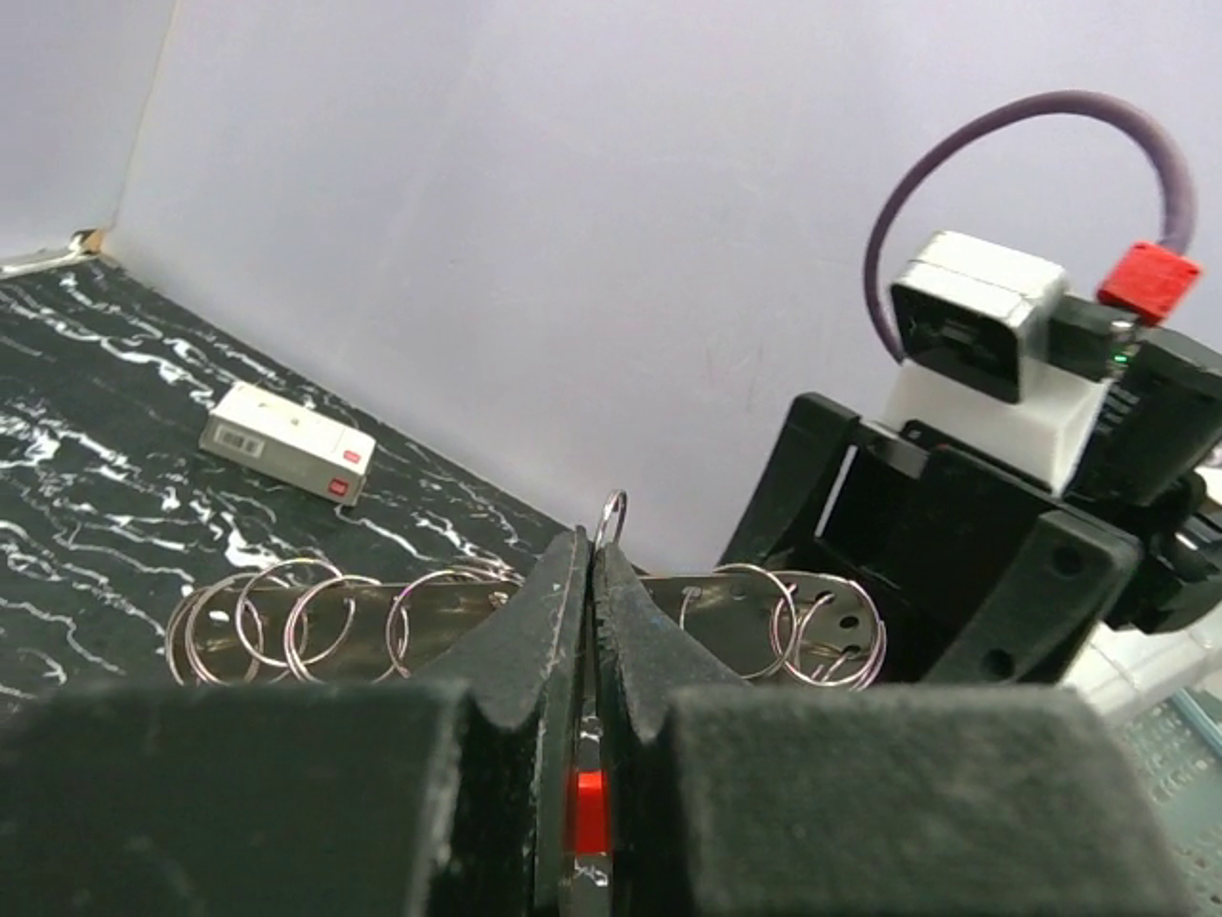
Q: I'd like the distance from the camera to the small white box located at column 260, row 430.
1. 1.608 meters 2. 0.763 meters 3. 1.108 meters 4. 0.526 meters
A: 4
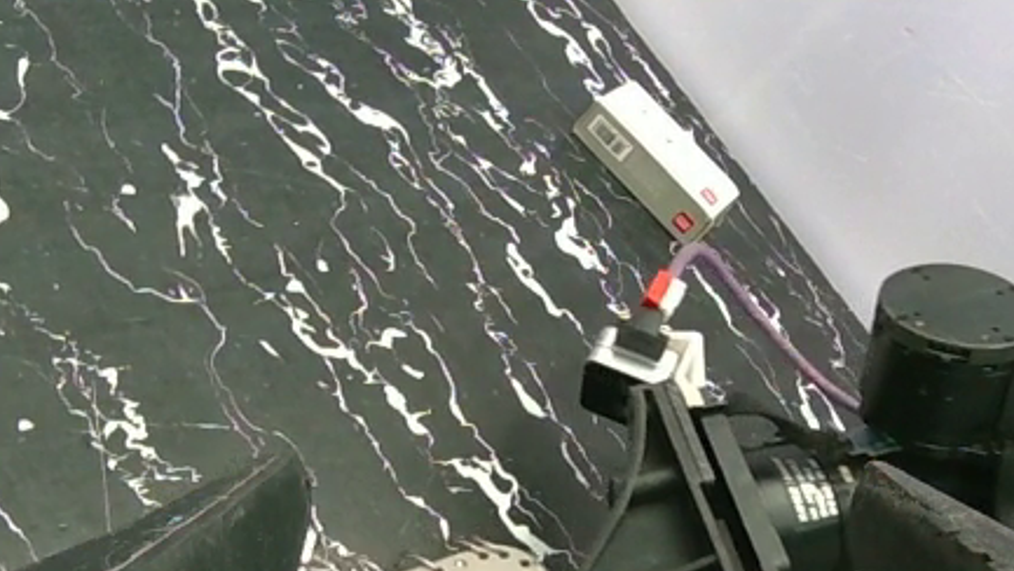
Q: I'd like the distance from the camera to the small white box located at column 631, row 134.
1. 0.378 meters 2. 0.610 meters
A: 2
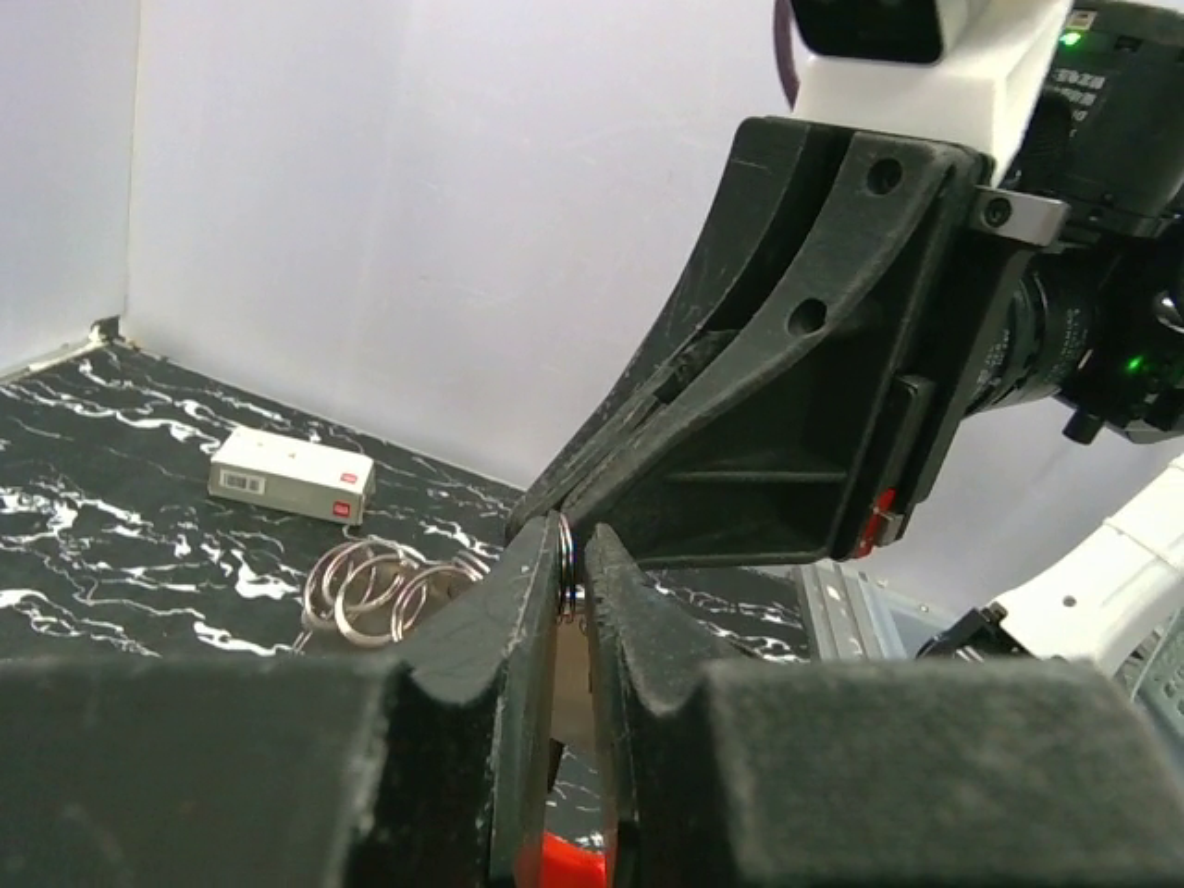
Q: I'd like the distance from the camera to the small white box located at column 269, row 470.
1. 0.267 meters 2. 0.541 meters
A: 2
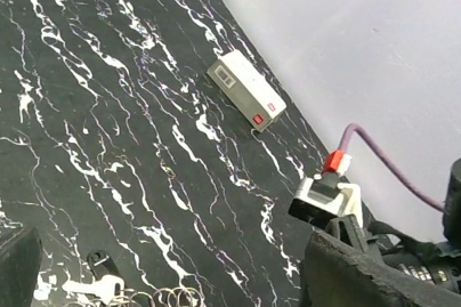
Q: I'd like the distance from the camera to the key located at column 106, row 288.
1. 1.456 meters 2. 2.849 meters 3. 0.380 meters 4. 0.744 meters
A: 3
